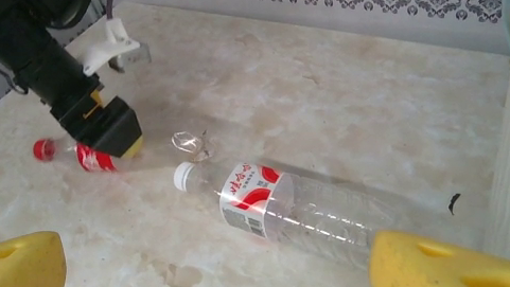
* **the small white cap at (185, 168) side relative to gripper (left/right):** left
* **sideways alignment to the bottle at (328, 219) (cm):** 11.4 to the right
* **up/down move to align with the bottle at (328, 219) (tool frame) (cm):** 22.1 down
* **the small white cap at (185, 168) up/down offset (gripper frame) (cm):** 19.6 down
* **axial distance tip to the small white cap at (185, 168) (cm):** 30.2
